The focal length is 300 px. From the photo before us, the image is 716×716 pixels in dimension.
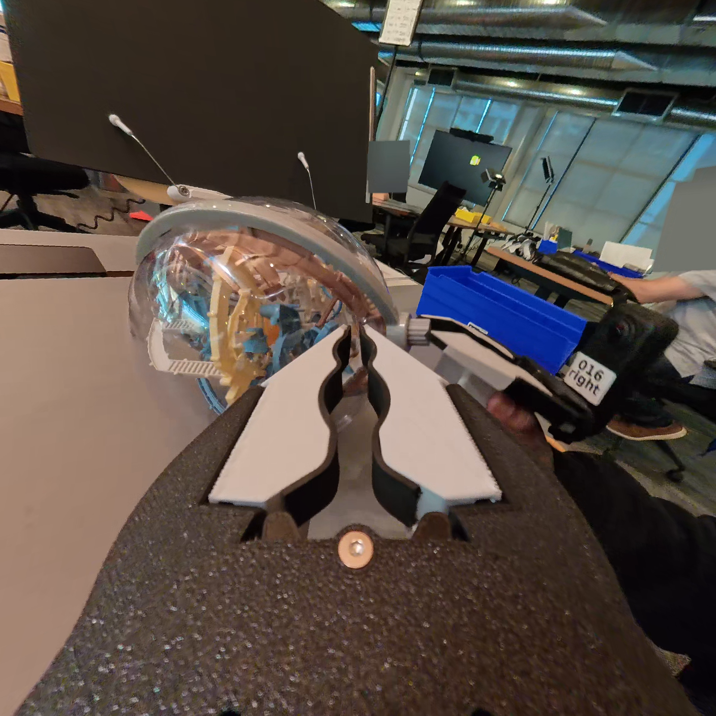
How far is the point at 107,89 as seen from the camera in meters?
0.335

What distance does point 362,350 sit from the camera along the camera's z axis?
12.8 cm

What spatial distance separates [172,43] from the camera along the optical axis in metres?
0.360

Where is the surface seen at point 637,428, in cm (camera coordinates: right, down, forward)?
(161.2, 40.6, 173.5)

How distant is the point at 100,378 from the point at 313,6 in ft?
1.923

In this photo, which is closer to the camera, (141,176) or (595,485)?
(595,485)

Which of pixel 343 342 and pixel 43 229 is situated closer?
pixel 343 342

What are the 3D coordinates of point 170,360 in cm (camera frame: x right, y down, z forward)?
(-10.4, 0.1, 16.7)

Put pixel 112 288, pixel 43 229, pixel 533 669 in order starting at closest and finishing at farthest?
pixel 533 669, pixel 112 288, pixel 43 229

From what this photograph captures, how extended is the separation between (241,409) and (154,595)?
0.145ft

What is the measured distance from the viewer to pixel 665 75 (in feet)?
11.794

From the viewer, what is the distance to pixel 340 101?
0.501 m

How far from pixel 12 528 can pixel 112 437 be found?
7.3 centimetres

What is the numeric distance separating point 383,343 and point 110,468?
23.7cm

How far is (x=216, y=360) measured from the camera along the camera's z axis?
0.513ft

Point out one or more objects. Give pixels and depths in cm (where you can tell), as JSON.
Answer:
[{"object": "grey table", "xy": [69, 387], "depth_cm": 26.7}, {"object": "clear plastic maze sphere", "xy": [248, 306]}]

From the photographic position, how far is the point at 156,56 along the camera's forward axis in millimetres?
354

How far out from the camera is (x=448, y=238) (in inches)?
169.08
